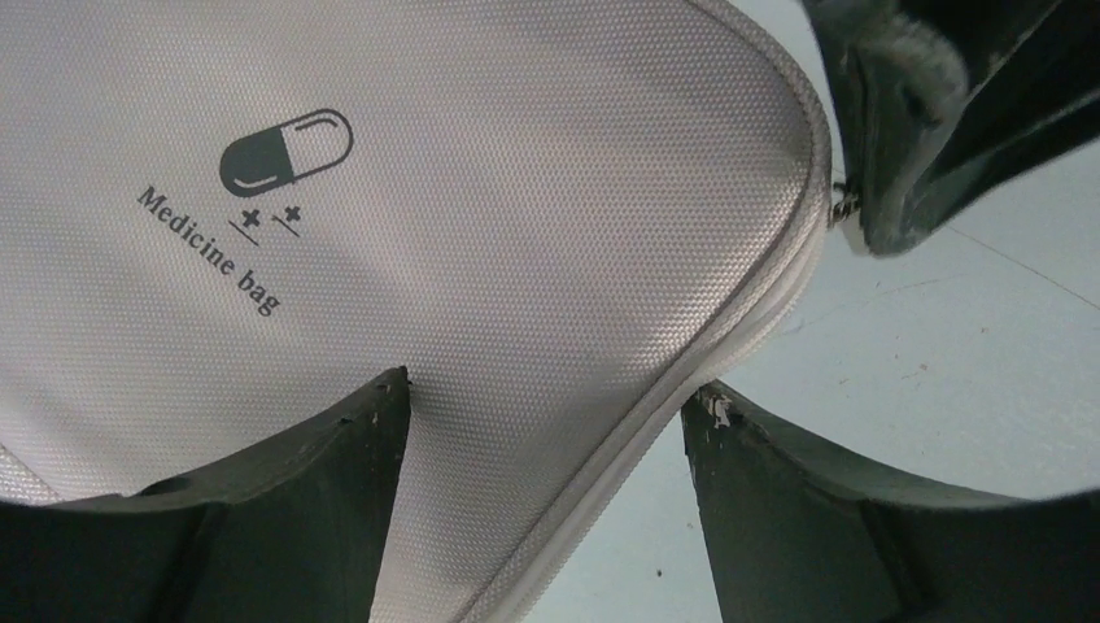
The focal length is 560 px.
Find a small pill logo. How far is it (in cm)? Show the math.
Position in the image: (300, 148)
Edges: (220, 177), (351, 130)
Size in pixels = sqrt((351 - 220)^2 + (177 - 130)^2) = 139 px
Actual size ≈ 4.3 cm
Distance = focal length * actual size / size in pixels = 560 * 4.3 / 139 = 17.3 cm
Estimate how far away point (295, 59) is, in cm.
16.5
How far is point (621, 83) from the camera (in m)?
0.154
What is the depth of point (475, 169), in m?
0.157
